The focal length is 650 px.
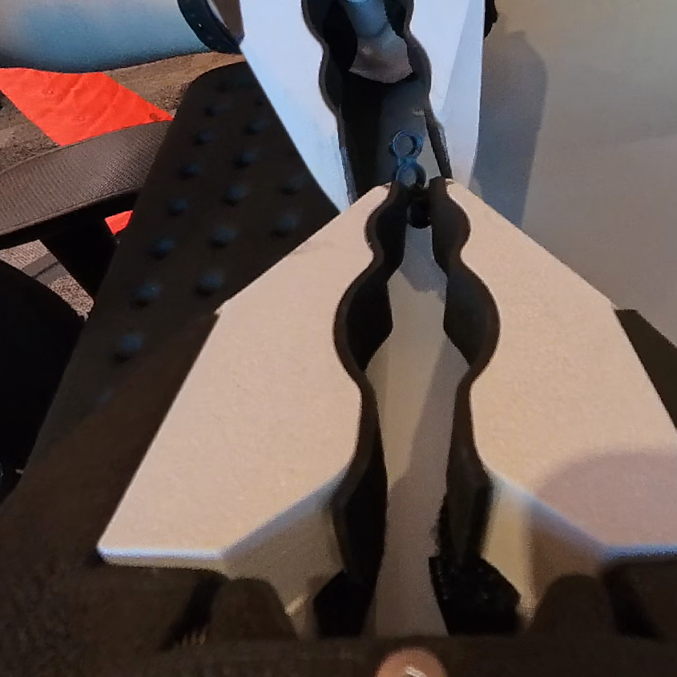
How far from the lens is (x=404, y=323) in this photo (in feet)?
0.694

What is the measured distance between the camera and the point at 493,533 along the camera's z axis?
0.074 m

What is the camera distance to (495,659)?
0.055m

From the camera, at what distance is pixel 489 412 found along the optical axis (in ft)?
0.260
